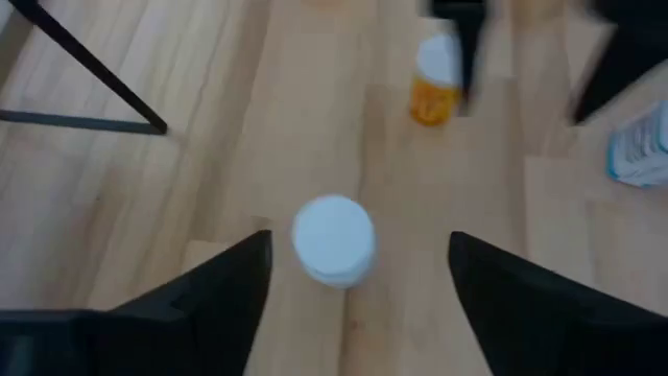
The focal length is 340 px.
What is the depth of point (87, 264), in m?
0.281
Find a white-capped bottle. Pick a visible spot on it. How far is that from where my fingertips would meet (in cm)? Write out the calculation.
Where the fingertips would meet: pixel (367, 250), depth ≈ 11.0 cm
White-capped bottle: pixel (333, 239), depth ≈ 18.3 cm
Ahead = object depth - fingertip depth = 18.3 - 11.0 = 7.3 cm
Right of the fingertips ≈ -1.2 cm
Down from the fingertips ≈ 0.7 cm
Total distance = sqrt(ahead^2 + right^2 + down^2) = sqrt(7.3^2 + (-1.2)^2 + 0.7^2) = 7.4 cm
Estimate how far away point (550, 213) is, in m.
0.275
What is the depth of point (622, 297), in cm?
25.3
